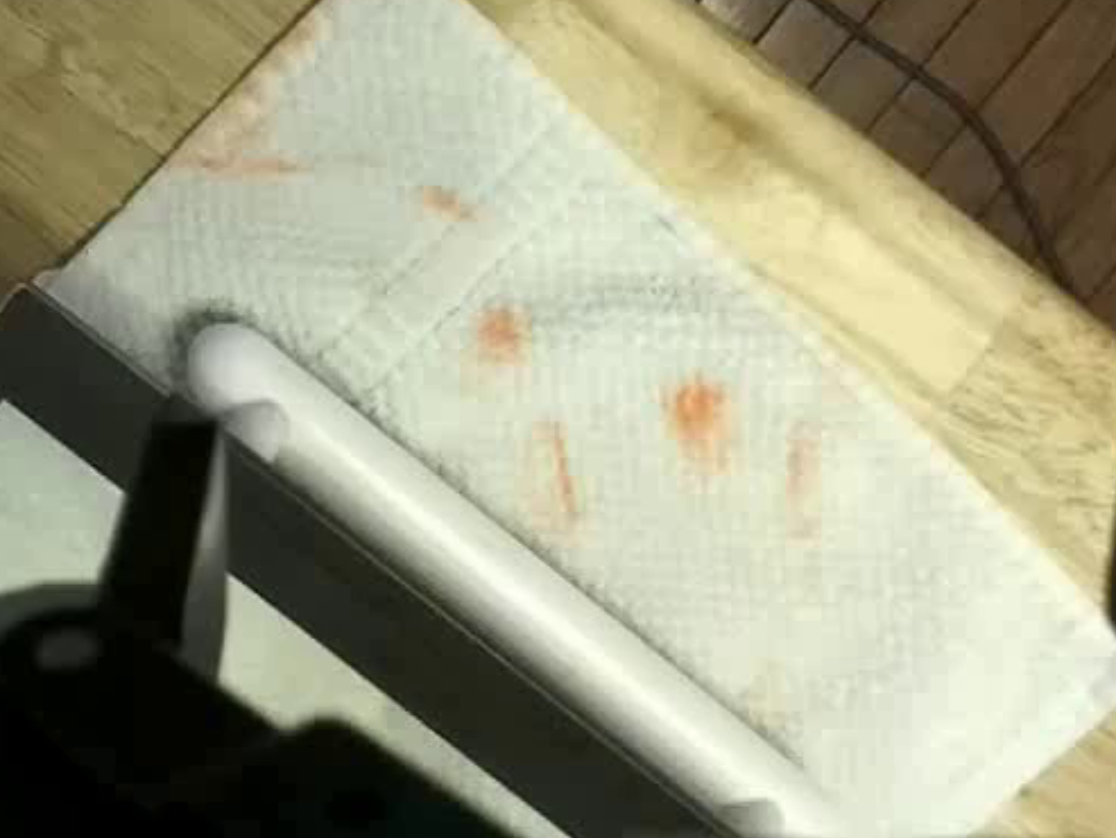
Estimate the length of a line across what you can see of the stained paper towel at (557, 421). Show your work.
Physical span ~ 27.0 cm
Edge pixels: (216, 111), (987, 811)
Apparent span = sqrt((987 - 216)**2 + (811 - 111)**2) = 1041 px
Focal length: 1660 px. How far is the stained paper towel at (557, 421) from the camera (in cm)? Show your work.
Distance = focal length * physical span / apparent span = 1660 * 27.0 / 1041 = 43.1 cm
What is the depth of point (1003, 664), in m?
0.427
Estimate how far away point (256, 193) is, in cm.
41.2
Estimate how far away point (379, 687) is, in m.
0.381
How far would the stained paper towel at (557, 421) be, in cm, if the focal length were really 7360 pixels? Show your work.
Distance = focal length * physical span / apparent span = 7360 * 27.0 / 1041 = 190.9 cm
